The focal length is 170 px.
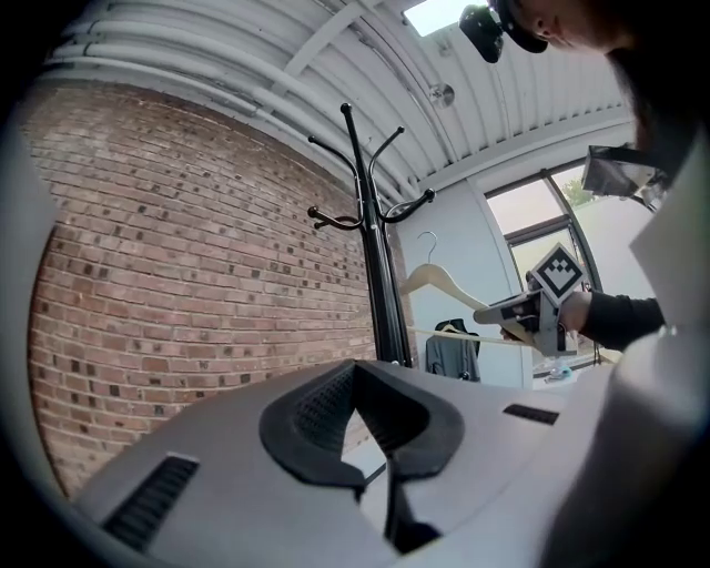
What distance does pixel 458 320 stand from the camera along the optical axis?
1391 mm

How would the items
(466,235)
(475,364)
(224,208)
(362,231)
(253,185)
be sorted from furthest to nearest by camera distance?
(466,235)
(475,364)
(253,185)
(224,208)
(362,231)

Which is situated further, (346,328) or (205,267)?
(346,328)

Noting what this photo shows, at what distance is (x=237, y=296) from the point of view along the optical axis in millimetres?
643

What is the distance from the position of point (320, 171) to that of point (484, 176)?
1.84 metres

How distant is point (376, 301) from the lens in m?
0.27

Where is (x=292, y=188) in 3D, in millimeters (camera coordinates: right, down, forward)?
(-421, -638, 1011)

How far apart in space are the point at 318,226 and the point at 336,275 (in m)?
0.62

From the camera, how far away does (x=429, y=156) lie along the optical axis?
156.3 cm

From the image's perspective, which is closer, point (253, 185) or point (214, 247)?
point (214, 247)

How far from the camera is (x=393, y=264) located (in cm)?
30.5

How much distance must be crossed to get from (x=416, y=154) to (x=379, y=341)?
213.5 centimetres

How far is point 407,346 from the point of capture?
247 mm

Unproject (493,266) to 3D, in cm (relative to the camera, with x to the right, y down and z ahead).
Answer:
(136.8, -15.0, 137.5)

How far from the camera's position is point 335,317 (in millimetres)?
1025

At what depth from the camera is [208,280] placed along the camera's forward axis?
56.0 cm

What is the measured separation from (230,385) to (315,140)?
0.94 metres

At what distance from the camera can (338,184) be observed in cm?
143.9

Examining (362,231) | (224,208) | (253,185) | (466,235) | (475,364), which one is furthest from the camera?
(466,235)

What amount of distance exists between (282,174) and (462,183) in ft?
6.56

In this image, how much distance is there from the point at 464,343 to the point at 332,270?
48.87 inches

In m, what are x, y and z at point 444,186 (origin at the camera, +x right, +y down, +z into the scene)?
(1.117, -1.185, 1.775)

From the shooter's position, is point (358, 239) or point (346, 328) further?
point (358, 239)
